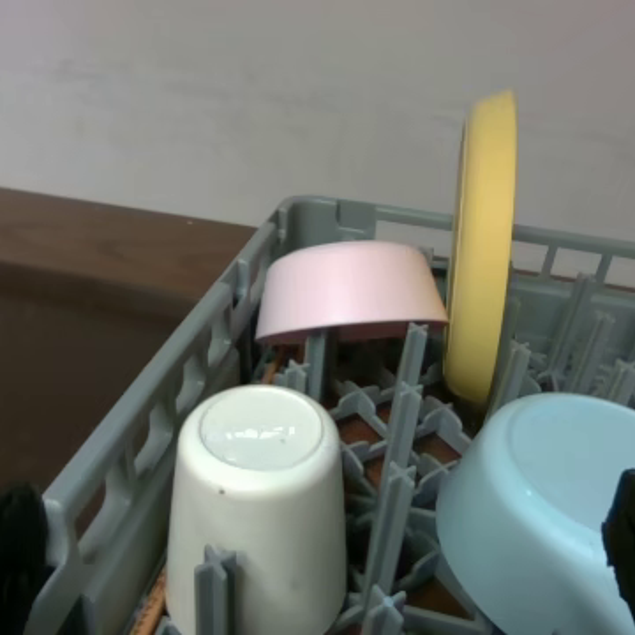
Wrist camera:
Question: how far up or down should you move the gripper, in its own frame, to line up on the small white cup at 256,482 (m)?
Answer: 0.055 meters down.

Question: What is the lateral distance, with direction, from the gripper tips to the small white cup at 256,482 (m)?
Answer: 0.019 meters left.

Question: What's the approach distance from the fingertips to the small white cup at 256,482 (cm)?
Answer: Approximately 7.3 centimeters.

